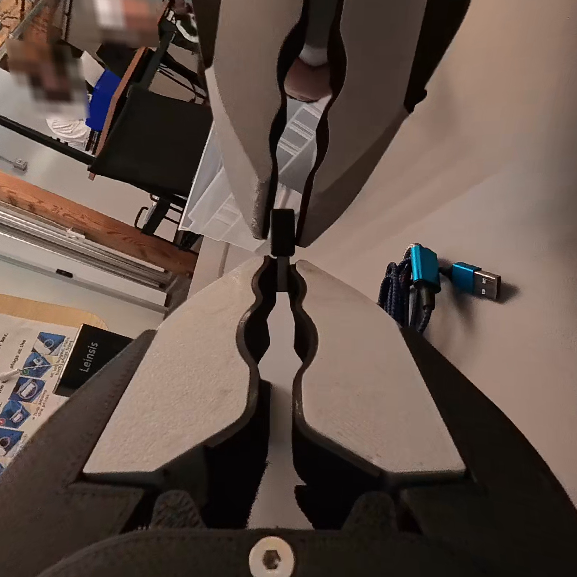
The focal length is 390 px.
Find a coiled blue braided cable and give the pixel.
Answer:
(408, 294)

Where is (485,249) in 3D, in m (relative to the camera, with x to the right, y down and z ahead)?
(0.106, -0.021, 0.213)

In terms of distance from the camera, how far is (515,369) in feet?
0.57

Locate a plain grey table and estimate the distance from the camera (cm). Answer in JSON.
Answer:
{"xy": [574, 329], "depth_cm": 16.1}

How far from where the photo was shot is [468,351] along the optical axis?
198mm

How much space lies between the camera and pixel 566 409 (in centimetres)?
15.3

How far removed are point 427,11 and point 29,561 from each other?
0.17 metres

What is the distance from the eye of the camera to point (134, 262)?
16.097 ft

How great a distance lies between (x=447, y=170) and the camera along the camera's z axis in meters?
0.26

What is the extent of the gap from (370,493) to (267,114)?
0.358 ft

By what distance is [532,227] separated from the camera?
0.19 m

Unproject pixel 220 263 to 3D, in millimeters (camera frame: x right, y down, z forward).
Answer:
(-116, -42, 652)

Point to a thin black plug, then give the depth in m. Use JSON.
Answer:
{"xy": [281, 281], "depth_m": 0.128}

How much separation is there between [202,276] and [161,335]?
644 millimetres

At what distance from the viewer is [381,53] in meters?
0.12

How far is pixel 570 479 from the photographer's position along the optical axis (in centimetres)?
14.3

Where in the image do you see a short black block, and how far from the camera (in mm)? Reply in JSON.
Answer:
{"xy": [282, 236], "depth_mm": 128}
